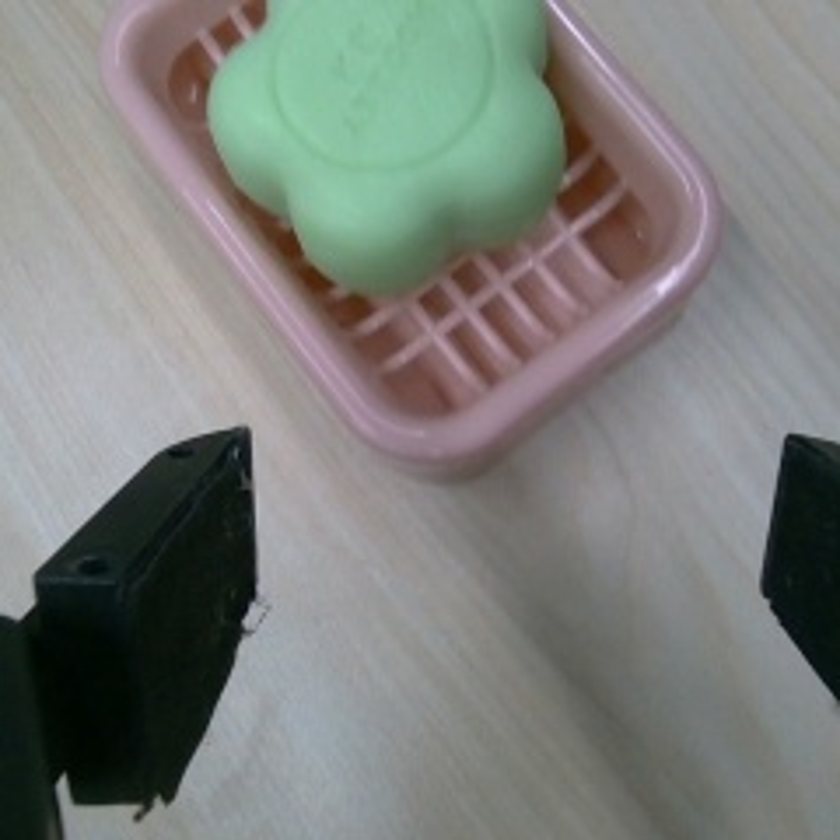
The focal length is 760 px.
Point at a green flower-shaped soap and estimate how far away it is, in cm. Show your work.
Position in the image: (383, 106)
Opposite edges: (218, 147), (561, 147)
Span in the image = 561 − 218 = 343 px
Actual span ≈ 6.2 cm
Depth = focal length × actual span ÷ span in the image = 760 × 6.2 ÷ 343 = 13.7 cm
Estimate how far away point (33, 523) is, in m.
0.18
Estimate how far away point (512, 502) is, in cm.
17.1
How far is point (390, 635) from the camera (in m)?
0.17
